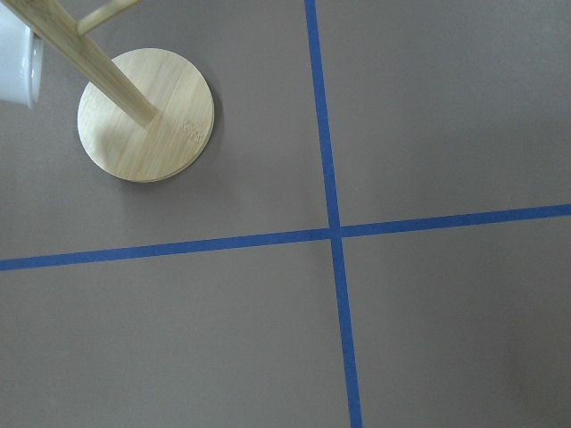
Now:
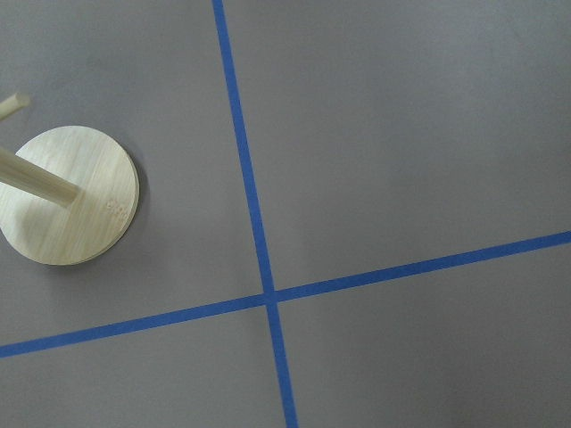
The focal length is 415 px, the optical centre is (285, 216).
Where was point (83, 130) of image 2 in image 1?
[164, 53]
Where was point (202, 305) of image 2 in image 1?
[268, 233]
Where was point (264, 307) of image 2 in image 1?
[329, 240]
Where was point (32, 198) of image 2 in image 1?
[113, 115]
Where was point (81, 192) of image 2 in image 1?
[159, 113]
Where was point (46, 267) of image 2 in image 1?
[121, 183]
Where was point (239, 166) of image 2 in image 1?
[314, 101]
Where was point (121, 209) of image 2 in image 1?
[197, 132]
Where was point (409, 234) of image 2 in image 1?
[480, 182]
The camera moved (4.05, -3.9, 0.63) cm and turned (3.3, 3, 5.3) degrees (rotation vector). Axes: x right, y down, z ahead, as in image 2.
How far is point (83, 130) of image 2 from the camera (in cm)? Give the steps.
Same point in image 1: (164, 53)
Lens distortion: small
Without the rotation = (164, 53) rotated by (-3.3, -3, -5.3) degrees = (129, 90)
Disparity in x = 129 − 83 = 46 px
Pixels from centre = 129 − 285 = -156 px
Depth = (focal length × move right − pixels from centre × move ahead) ÷ disparity = (415 × 4.05 − (-156) × 0.63) ÷ 46 = (1680.75 − (-98.28)) ÷ 46 = 1779.03 ÷ 46 = 38.7 cm
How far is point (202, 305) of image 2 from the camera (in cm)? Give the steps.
Same point in image 1: (268, 233)
Lens distortion: small
Without the rotation = (268, 233) rotated by (-3.3, -3, -5.3) degrees = (249, 260)
Disparity in x = 249 − 202 = 47 px
Pixels from centre = 249 − 285 = -36 px
Depth = (focal length × move right − pixels from centre × move ahead) ÷ disparity = (415 × 4.05 − (-36) × 0.63) ÷ 47 = (1680.75 − (-22.68)) ÷ 47 = 1703.43 ÷ 47 = 36.2 cm
